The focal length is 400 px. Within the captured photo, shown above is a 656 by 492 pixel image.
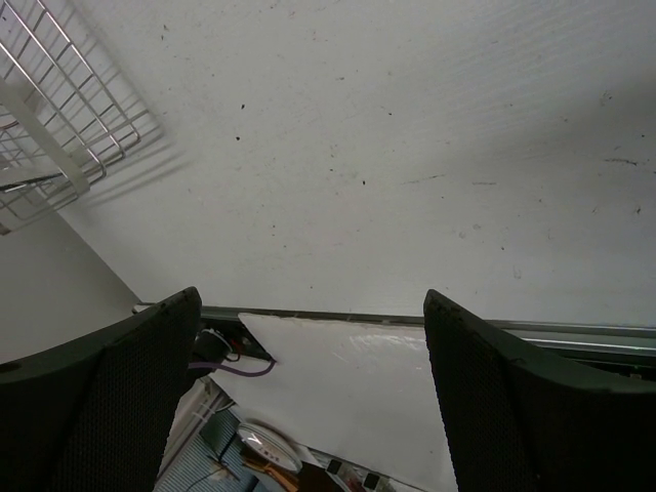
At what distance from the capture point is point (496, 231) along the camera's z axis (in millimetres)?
304

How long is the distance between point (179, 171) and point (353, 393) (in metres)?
0.415

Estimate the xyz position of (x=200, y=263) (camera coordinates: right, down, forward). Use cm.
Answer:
(-19.0, 1.7, 59.7)

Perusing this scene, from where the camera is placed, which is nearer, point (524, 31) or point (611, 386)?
point (611, 386)

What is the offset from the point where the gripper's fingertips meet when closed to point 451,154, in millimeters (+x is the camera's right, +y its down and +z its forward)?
(93, -85, 131)

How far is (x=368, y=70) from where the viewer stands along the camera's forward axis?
0.269 metres

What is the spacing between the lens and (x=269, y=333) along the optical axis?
2.073ft

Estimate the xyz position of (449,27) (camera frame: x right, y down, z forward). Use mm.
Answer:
(69, -129, 228)

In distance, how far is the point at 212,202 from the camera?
0.470m

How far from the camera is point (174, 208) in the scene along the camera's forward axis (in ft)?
1.725

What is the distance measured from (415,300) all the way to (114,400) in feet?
1.135

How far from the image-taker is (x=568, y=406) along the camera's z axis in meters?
0.060

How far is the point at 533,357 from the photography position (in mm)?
85

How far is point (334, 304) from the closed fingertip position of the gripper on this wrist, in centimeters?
34.3

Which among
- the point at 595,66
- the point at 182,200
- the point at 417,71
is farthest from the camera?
the point at 182,200

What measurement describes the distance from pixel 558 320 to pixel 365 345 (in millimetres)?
239

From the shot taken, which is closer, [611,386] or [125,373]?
[611,386]

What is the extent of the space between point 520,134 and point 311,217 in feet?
0.686

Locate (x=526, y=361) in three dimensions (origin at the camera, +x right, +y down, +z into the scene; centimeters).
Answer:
(4.1, 2.3, 8.3)

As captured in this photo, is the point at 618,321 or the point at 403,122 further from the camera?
the point at 618,321

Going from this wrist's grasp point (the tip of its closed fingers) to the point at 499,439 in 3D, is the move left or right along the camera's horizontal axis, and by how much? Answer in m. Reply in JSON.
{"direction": "right", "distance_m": 0.042}

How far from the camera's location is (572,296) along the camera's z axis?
308mm

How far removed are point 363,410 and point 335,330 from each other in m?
0.218

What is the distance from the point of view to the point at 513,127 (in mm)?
247

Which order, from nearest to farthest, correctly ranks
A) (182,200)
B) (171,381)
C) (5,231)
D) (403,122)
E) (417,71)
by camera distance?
(171,381) < (417,71) < (403,122) < (182,200) < (5,231)

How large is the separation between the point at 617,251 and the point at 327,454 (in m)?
0.878

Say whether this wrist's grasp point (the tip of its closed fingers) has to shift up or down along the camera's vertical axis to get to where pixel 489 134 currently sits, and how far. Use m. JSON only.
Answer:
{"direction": "up", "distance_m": 0.092}
